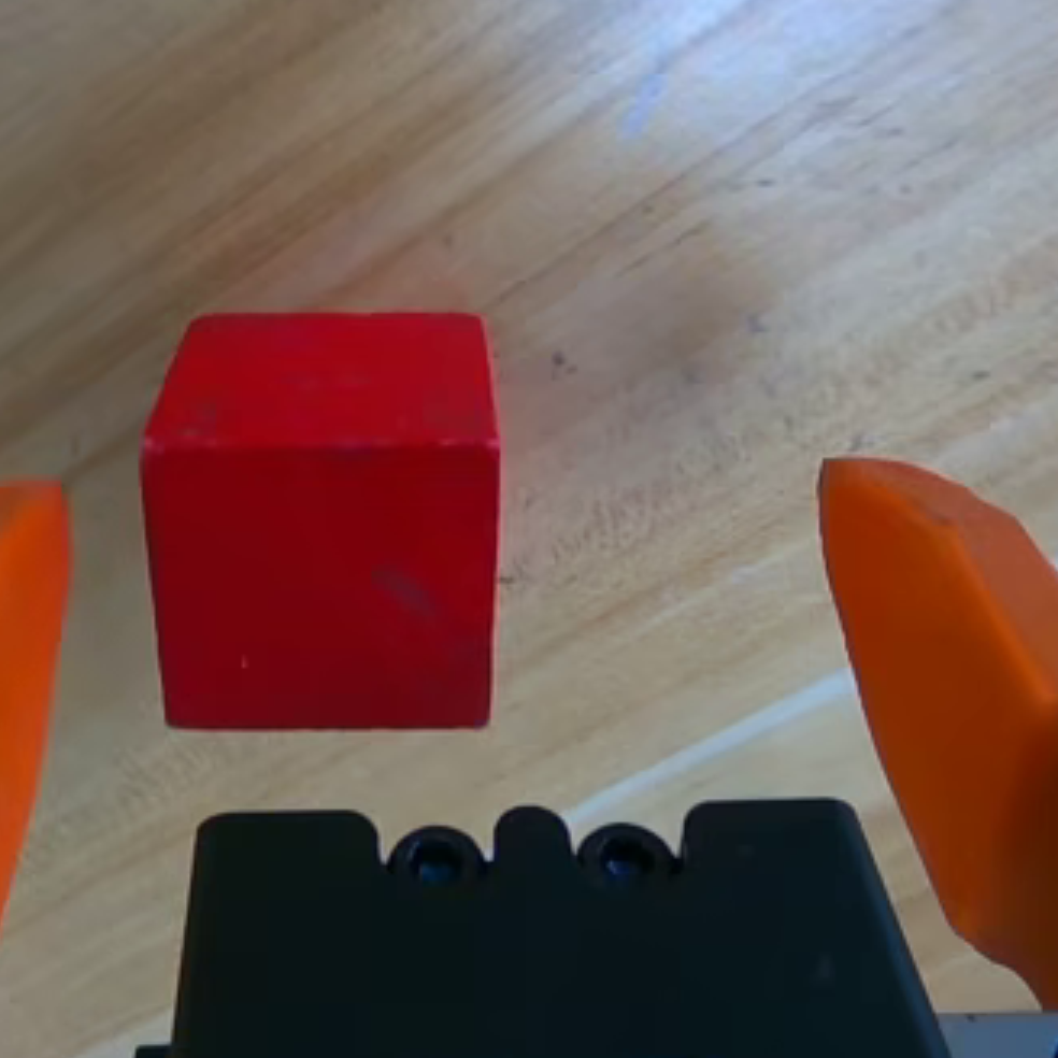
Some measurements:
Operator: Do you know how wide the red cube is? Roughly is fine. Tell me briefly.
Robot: A grasp on the red cube requires a jaw opening of about 39mm.
